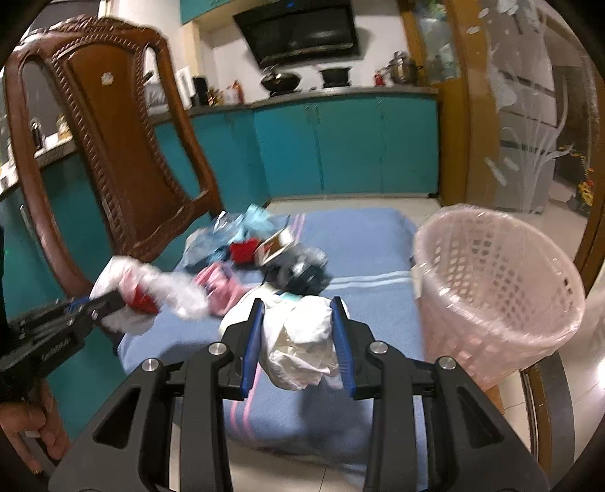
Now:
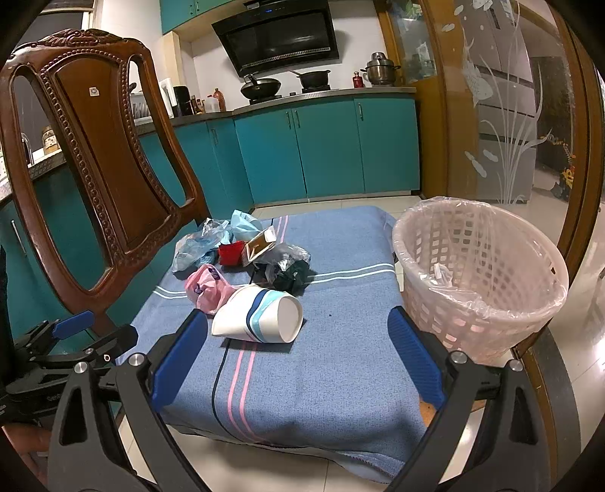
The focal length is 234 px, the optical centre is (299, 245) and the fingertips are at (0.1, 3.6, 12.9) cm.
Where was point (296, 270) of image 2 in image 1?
[311, 274]
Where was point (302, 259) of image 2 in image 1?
[318, 264]
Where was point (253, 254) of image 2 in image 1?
[267, 255]
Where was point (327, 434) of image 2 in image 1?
[332, 446]
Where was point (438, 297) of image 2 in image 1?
[457, 314]
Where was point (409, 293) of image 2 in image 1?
[426, 305]
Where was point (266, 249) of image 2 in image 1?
[280, 251]
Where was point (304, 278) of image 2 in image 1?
[319, 283]
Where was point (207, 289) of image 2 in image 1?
[217, 288]
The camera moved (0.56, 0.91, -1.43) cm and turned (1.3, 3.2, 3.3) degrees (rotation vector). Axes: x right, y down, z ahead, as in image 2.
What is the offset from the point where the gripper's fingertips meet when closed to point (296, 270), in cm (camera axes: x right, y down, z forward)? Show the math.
In image 1: (311, 274)
Lens distortion: small
With the camera's turn undone = (311, 274) rotated by (-1.3, -3.2, -3.3) degrees = (300, 279)
Disparity in y = 279 - 270 = 9 px, too small to triangulate
Depth by eye ≈ 29.8 cm
Right of the camera = (x - centre x) * depth / focal length = (296 - 299) * 29.8 / 234 = -0.4 cm
Down from the camera = (y - centre y) * depth / focal length = (270 - 245) * 29.8 / 234 = 3.2 cm
From the fingertips = (right, down, depth) - fingertips = (-0.4, 3.2, 29.8) - (0.1, 3.6, 12.9) = (-0.5, -0.4, 16.9) cm
Would closing now pinch that exact spot? no
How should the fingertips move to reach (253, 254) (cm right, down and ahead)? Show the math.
In image 1: (267, 255)
Lens distortion: small
With the camera's turn undone = (267, 255) rotated by (-1.3, -3.2, -3.3) degrees = (254, 263)
Disparity in y = 263 - 254 = 9 px, too small to triangulate
Depth by eye ≈ 27.9 cm
Right of the camera = (x - centre x) * depth / focal length = (253 - 299) * 27.9 / 234 = -5.5 cm
Down from the camera = (y - centre y) * depth / focal length = (254 - 245) * 27.9 / 234 = 1.1 cm
From the fingertips = (right, down, depth) - fingertips = (-5.5, 1.1, 27.9) - (0.1, 3.6, 12.9) = (-5.6, -2.5, 15.0) cm
Would closing now pinch that exact spot? no
